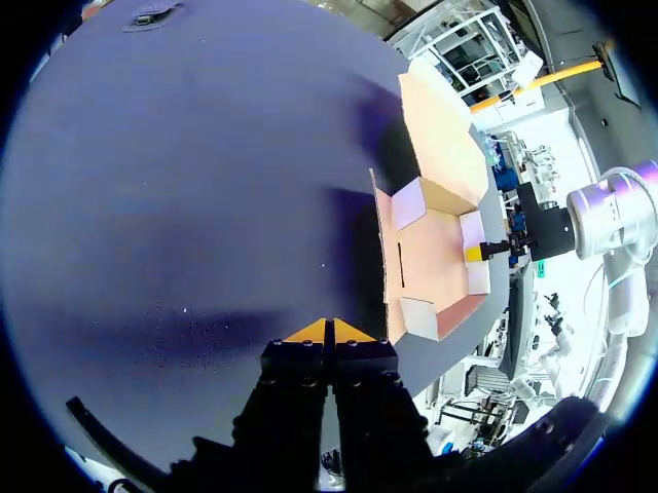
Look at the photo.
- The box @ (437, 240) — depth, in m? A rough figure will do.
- ~0.26 m
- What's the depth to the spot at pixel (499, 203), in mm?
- ~572 mm
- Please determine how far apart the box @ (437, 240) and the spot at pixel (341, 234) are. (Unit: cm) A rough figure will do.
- ~15 cm
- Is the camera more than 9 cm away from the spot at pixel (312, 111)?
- yes
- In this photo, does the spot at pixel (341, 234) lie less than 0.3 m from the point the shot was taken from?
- yes
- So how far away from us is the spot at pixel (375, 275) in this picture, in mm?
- ~188 mm
